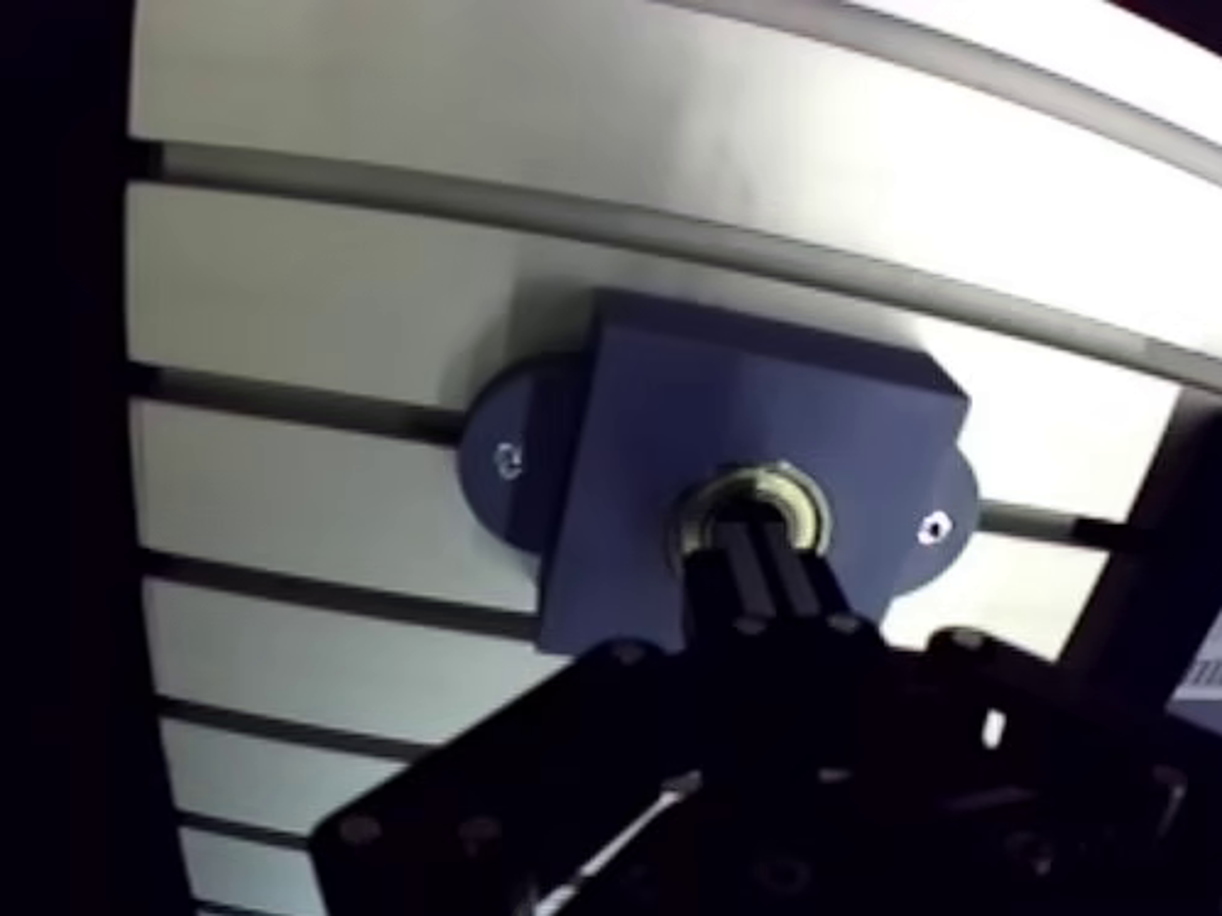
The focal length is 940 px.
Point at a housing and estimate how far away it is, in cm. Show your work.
Position in the image: (642, 442)
Edge pixels: (460, 486), (957, 436)
Size in the image = √((957 − 460)² + (486 − 436)²) = 500 px
Physical size ≈ 10.3 cm
Depth = focal length × physical size ÷ size in the image = 940 × 10.3 ÷ 500 = 19.4 cm
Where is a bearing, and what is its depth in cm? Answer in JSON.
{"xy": [757, 510], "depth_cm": 17.7}
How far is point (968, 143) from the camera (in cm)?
17.3
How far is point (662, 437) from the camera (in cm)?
17.6
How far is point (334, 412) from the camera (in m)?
0.205
